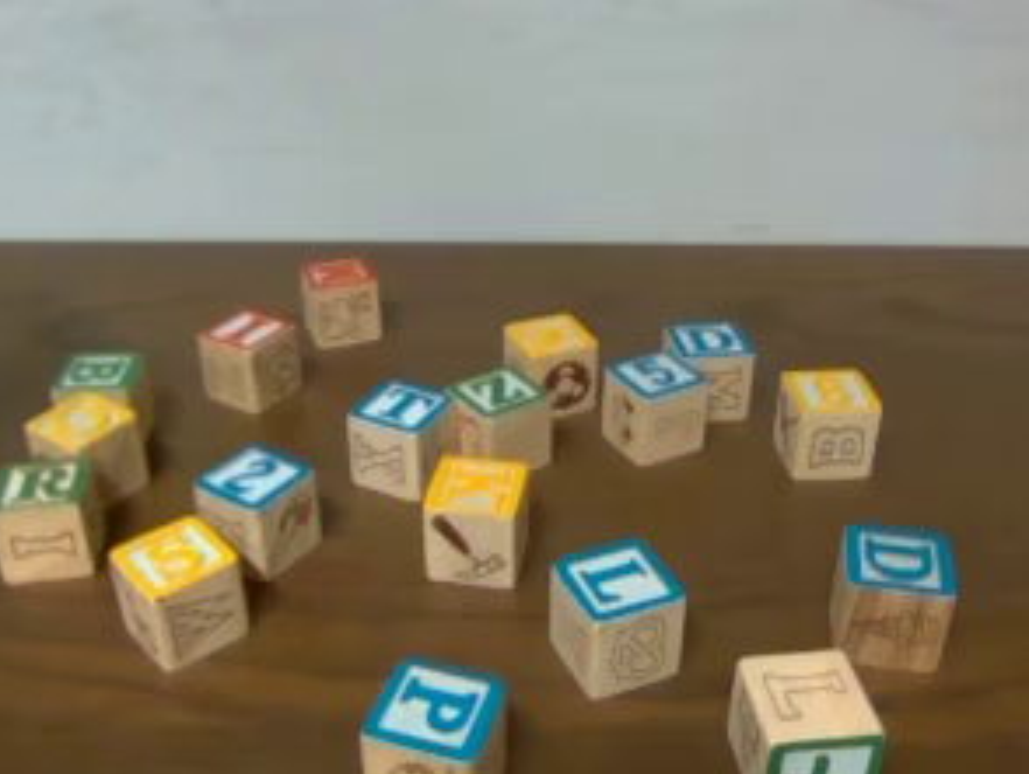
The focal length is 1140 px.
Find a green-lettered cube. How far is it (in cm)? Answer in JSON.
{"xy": [806, 723], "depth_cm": 28.4}
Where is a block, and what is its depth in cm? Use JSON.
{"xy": [432, 744], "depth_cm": 28.0}
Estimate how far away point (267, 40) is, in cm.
57.7
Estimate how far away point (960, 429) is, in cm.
46.0
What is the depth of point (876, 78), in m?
0.58
